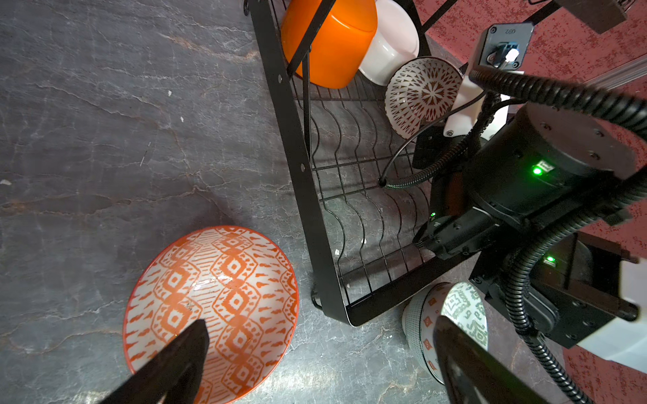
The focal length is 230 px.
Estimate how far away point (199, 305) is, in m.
0.200
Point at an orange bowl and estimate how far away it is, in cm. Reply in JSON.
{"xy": [329, 42], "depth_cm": 25.9}
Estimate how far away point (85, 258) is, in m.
0.190
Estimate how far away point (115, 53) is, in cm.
22.9
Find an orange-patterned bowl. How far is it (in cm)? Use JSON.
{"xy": [216, 300], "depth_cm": 20.7}
